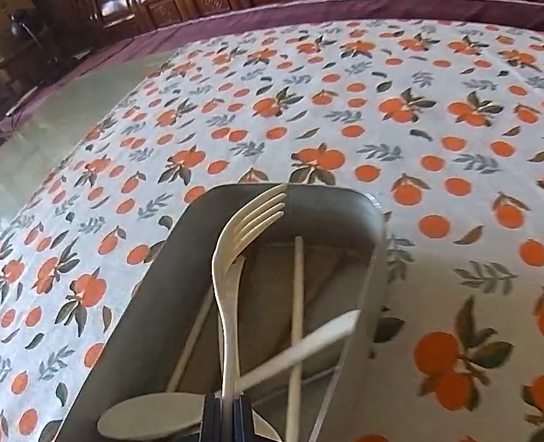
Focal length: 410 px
Question: Compute the depth of pixel (385, 283) in camera coordinates. Report lengths in centimeters. Round it. Don't use digits.
Answer: twenty-two centimetres

Question: what depth is pixel (480, 132) at
Report lengths in centimeters. Round it. Don't use digits.
Answer: thirty-two centimetres

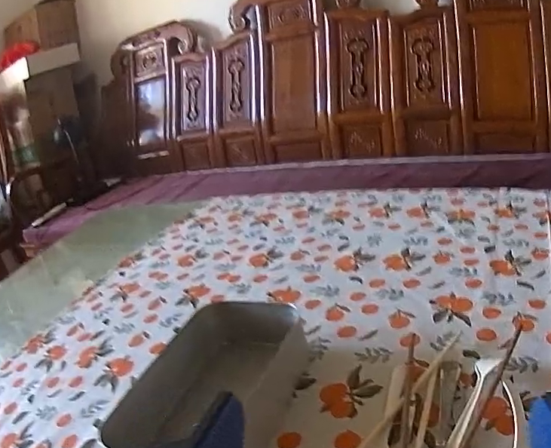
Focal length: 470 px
Question: Compute the depth of pixel (241, 71) in camera coordinates. Report lengths in centimeters. Round it. Don't use digits.
Answer: one hundred seventy-two centimetres

Question: what depth is pixel (346, 99) at
Report lengths in centimeters. Round it. Don't use digits.
Answer: one hundred fifty-two centimetres

